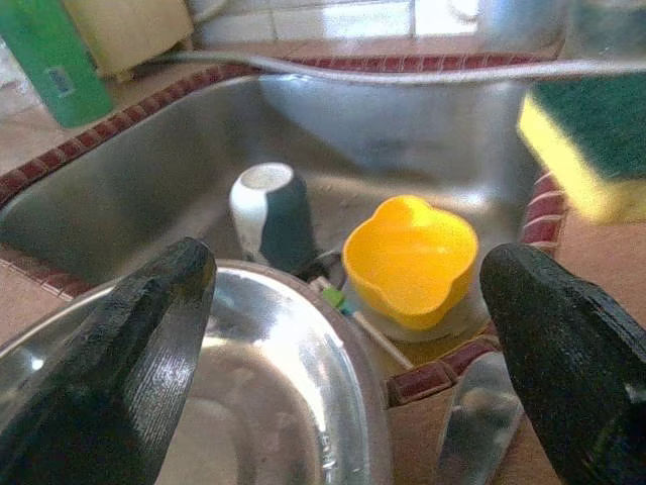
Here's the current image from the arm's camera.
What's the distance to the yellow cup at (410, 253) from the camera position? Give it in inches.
Depth: 13.7 in.
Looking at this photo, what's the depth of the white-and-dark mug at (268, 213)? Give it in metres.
That's 0.384 m.
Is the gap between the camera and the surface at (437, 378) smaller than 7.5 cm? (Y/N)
N
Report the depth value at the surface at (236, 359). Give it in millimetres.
About 158 mm from the camera.
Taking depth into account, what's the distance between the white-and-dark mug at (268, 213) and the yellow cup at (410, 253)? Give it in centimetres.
approx 13.5 cm
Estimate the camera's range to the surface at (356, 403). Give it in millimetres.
Maybe 111 mm.
